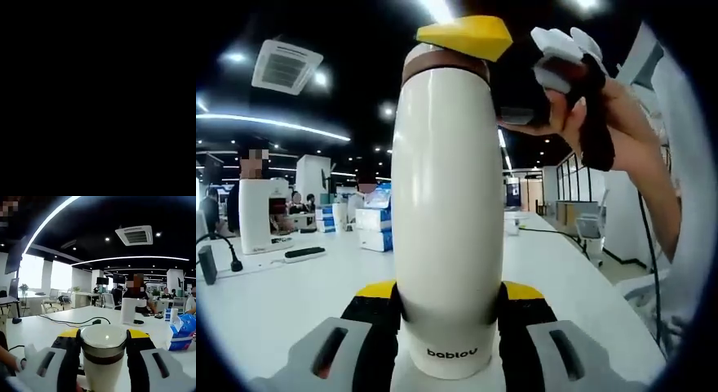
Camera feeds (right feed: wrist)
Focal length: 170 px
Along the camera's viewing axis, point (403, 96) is 7.4 centimetres out.
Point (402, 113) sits 7.4 centimetres from the camera.
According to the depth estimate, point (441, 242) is 6.9 centimetres from the camera.
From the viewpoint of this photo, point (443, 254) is 6.9 centimetres away.
